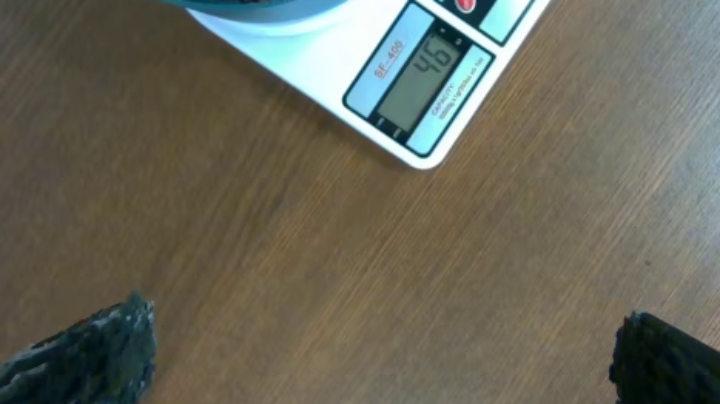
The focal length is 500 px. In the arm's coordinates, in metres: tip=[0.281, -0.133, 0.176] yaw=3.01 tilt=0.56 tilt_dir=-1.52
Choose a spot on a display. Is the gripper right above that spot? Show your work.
Display: pixel (438, 56)
Going straight down, the gripper lands at: (427, 250)
Gap right in the picture ≈ 0.007 m
Gap up in the picture ≈ 0.105 m
Picture right, in the arm's axes = (cos(yaw), sin(yaw)) = (cos(3.01), sin(3.01)) = (-0.991, 0.131)
Picture up, in the arm's axes = (-sin(yaw), cos(yaw)) = (-0.131, -0.991)
Move = gap right × picture right + gap up × picture up = 0.007 × (-0.991, 0.131) + 0.105 × (-0.131, -0.991) = (-0.021, -0.103) m
New position = tip + move = (0.281, -0.133) + (-0.021, -0.103) = (0.260, -0.236) m
Length of the move = √((-0.021)² + (-0.103)²) = 0.105 m
Lined up (within 0.02 m)? 0.105 ≥ 0.02, so no
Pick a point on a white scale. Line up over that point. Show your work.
White scale: pixel (400, 57)
Going straight down, the gripper lands at: (427, 250)
Gap right in the picture ≈ -0.014 m
Gap up in the picture ≈ 0.104 m
Picture right, in the arm's axes = (cos(yaw), sin(yaw)) = (cos(3.01), sin(3.01)) = (-0.991, 0.131)
Picture up, in the arm's axes = (-sin(yaw), cos(yaw)) = (-0.131, -0.991)
Move = gap right × picture right + gap up × picture up = -0.014 × (-0.991, 0.131) + 0.104 × (-0.131, -0.991) = (0.000, -0.105) m
New position = tip + move = (0.281, -0.133) + (0.000, -0.105) = (0.281, -0.238) m
Length of the move = √(0.000² + (-0.105)²) = 0.105 m
Lined up to begin with (within 0.02 m)? 0.105 ≥ 0.02, so no
